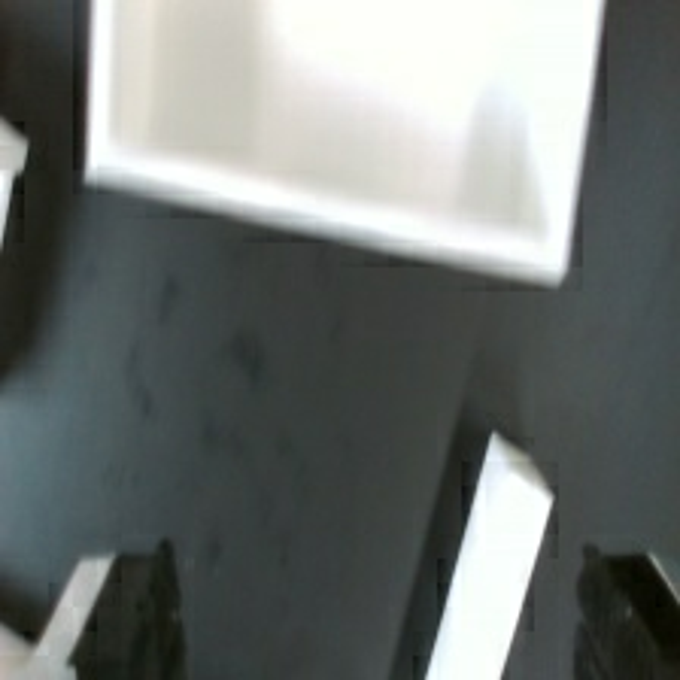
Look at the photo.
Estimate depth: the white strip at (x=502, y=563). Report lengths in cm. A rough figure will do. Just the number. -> 23
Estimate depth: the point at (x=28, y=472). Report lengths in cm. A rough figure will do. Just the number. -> 25
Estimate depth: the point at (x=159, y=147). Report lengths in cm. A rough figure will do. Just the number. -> 23
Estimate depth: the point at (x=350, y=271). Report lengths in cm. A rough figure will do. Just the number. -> 24
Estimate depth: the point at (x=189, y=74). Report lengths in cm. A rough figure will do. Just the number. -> 23
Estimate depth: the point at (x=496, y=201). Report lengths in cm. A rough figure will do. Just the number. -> 23
